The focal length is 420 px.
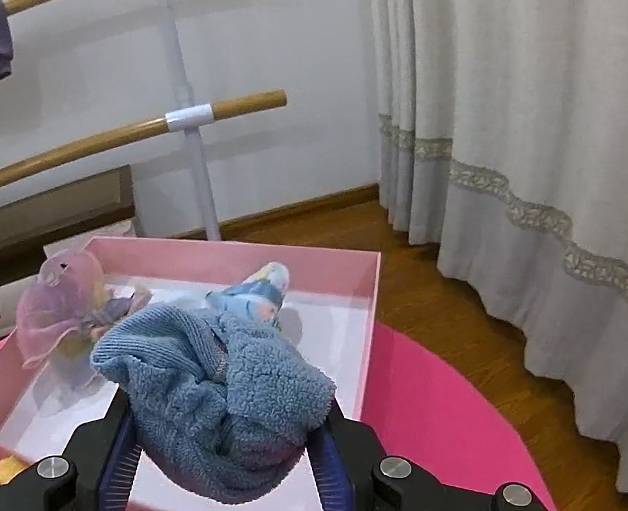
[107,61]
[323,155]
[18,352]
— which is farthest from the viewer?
[323,155]

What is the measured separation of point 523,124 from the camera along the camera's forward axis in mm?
913

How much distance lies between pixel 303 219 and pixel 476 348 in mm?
908

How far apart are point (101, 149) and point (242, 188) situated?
2.309ft

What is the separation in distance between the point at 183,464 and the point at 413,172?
1.462m

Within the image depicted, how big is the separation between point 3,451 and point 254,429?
9.14 inches

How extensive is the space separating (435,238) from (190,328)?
149.8 centimetres

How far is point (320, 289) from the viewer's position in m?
0.367

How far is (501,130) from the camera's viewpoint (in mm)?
1043

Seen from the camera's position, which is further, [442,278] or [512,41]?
[442,278]

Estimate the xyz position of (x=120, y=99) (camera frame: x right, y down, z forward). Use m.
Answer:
(-0.630, -0.546, 1.261)

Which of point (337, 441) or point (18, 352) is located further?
point (18, 352)

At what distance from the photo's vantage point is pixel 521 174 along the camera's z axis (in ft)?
3.209

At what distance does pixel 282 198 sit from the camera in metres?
1.770

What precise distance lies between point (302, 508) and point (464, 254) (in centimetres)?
122.3

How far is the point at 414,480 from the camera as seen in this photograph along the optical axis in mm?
73

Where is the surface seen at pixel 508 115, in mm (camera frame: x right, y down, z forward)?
(528, -365, 995)

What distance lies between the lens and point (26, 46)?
39.85 inches

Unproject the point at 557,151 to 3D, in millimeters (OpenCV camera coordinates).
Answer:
(597, -248, 876)

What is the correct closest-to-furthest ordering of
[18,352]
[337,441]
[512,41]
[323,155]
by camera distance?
[337,441] < [18,352] < [512,41] < [323,155]

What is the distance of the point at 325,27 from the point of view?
56.08 inches

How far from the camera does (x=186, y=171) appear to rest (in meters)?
1.504

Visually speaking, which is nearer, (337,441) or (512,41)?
(337,441)
